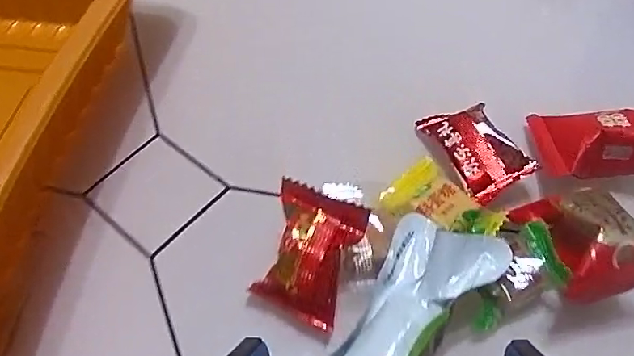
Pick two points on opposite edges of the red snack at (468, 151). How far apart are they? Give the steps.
Actual span ~ 2.6 cm
Endpoints: (452, 165), (497, 128)
Span in the image = sqrt((497 - 452)**2 + (165 - 128)**2) = 58 px
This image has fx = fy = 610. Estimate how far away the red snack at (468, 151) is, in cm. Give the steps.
Depth = focal length * actual span / span in the image = 610 * 2.6 / 58 = 27.3 cm
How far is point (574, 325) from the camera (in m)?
0.23
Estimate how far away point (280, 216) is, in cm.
24.0
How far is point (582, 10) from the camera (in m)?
0.37
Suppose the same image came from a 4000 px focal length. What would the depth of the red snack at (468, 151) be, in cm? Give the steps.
Depth = focal length * actual span / span in the image = 4000 * 2.6 / 58 = 179.3 cm
